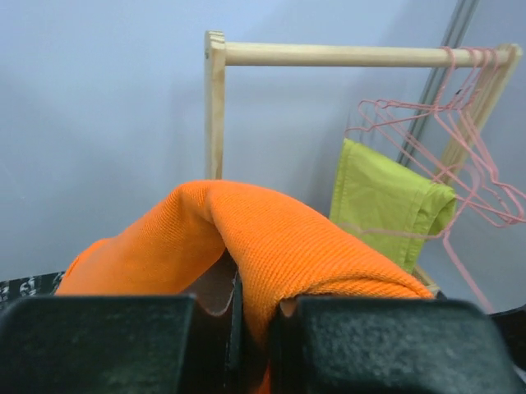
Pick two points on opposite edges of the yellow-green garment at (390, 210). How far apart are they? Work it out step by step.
Actual size ≈ 24.1 cm
Opposite edges: (336, 184), (438, 233)
Size in pixels = √((438 − 336)² + (233 − 184)²) = 113 px
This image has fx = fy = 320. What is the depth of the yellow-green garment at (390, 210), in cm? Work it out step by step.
Depth = focal length × actual size ÷ size in pixels = 320 × 24.1 ÷ 113 = 68.2 cm
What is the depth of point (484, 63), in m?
0.53
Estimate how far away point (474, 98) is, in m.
0.58
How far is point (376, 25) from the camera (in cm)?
67.9
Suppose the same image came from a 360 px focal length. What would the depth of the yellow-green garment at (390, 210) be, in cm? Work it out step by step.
Depth = focal length × actual size ÷ size in pixels = 360 × 24.1 ÷ 113 = 76.8 cm
